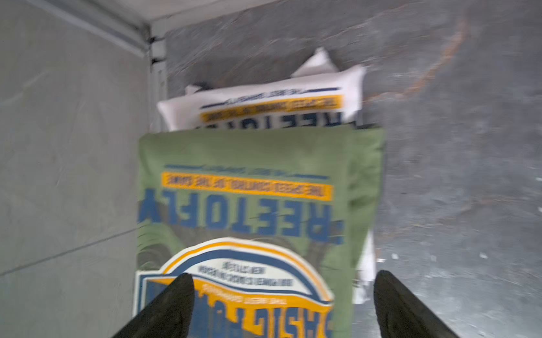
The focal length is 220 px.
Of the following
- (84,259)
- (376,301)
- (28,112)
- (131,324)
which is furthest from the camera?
(84,259)

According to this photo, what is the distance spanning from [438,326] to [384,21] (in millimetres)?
243

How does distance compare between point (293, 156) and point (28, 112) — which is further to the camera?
point (28, 112)

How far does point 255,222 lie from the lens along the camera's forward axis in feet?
0.595

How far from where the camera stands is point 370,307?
223 millimetres

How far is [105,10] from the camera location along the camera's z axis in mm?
290

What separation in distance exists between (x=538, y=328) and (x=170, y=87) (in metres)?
0.456

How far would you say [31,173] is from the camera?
0.787ft

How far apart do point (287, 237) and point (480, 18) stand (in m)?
0.250

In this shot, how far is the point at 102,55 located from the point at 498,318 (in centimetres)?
51.7

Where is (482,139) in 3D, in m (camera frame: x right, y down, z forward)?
(0.191, -0.025, 0.184)

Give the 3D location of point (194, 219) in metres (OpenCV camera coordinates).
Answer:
(-0.065, 0.040, 0.193)

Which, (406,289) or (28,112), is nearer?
(406,289)

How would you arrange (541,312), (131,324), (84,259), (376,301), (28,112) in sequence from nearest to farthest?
(131,324) → (376,301) → (541,312) → (28,112) → (84,259)

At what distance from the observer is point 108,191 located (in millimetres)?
307

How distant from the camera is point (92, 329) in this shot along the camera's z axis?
29.0 cm

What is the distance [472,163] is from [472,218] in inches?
1.87

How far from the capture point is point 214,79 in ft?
0.928

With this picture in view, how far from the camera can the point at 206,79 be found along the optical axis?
28.7 cm

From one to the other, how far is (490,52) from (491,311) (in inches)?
8.56

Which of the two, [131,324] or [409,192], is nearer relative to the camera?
[131,324]

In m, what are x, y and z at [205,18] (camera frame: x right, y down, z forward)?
(-0.084, -0.184, 0.286)

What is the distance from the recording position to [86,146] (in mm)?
284
